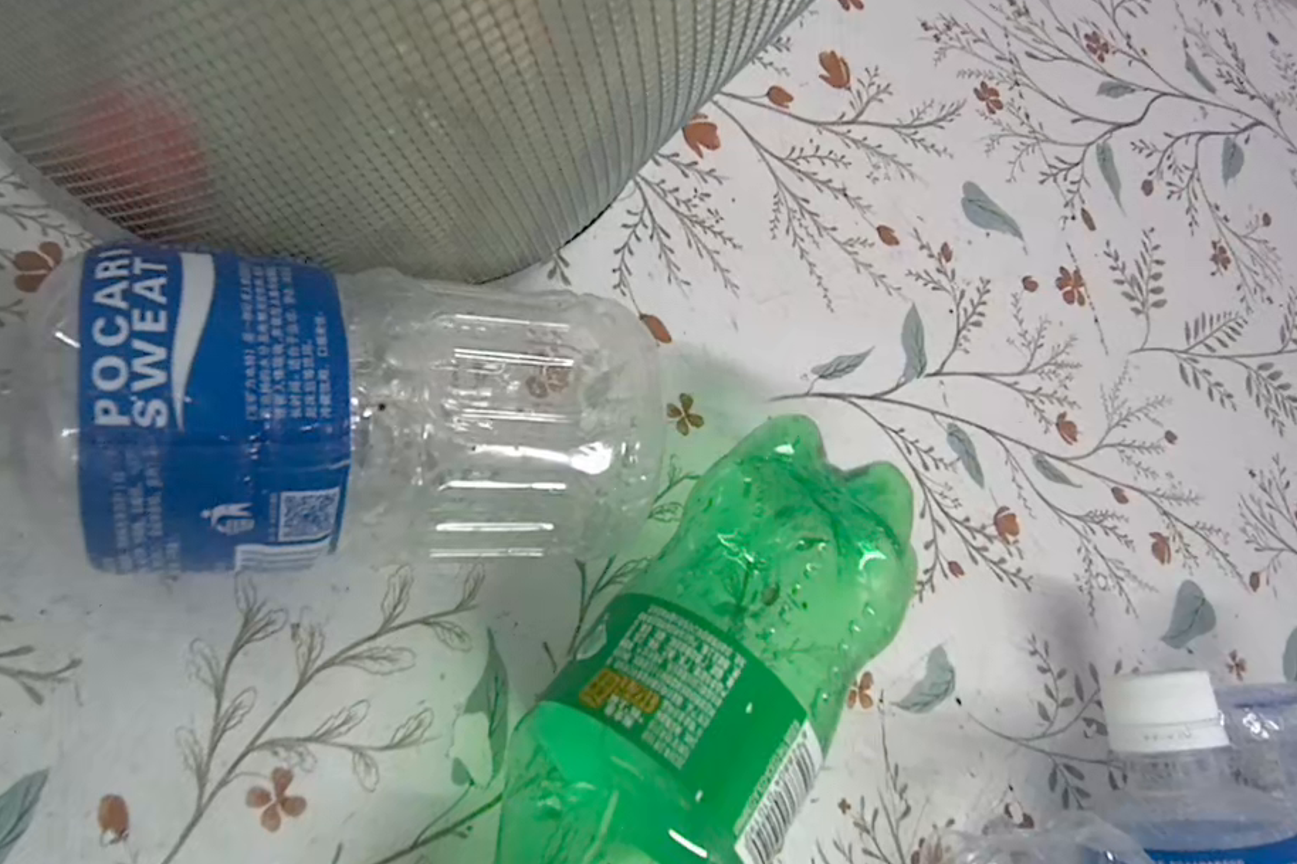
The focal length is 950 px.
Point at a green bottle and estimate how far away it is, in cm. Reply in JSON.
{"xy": [664, 758], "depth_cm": 19.1}
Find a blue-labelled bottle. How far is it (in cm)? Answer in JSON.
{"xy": [257, 416], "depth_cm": 17.4}
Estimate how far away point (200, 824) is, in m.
0.205
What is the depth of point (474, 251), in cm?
22.7
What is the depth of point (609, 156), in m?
0.201
